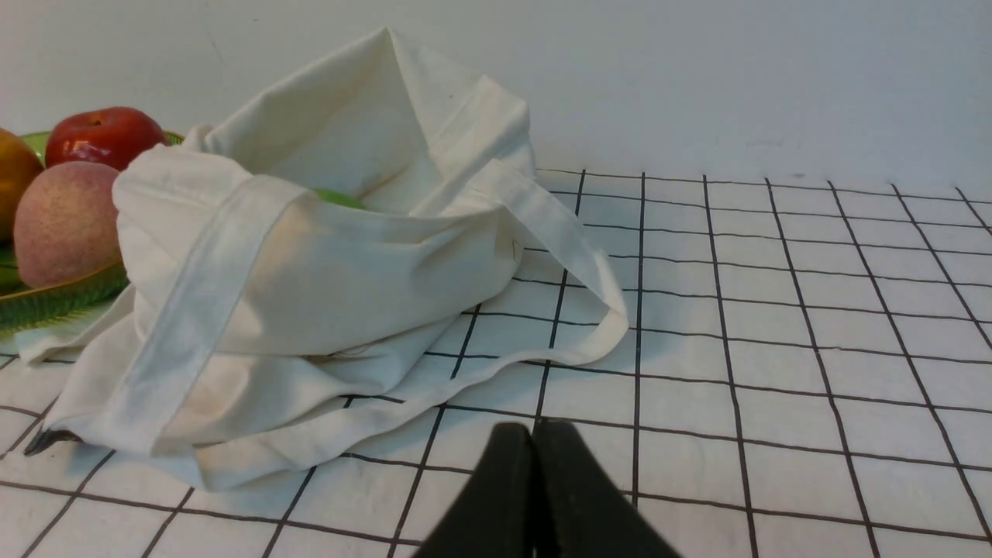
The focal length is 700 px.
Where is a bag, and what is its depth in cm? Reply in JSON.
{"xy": [284, 277], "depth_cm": 32.5}
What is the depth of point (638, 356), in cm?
39.2
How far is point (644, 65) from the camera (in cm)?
54.0
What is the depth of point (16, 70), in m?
0.58
